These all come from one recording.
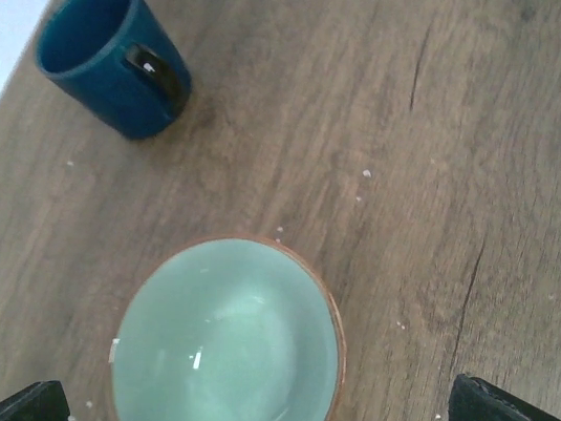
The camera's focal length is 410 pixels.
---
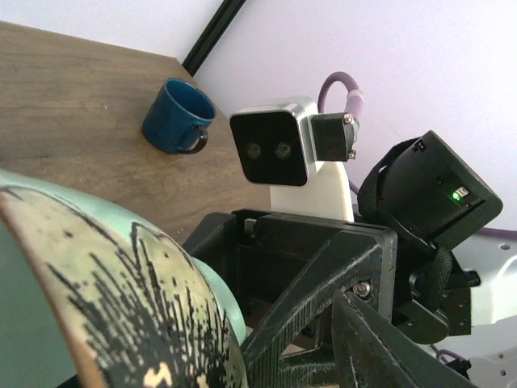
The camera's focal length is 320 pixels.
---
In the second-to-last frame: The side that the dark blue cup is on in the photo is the left.
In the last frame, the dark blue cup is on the left.
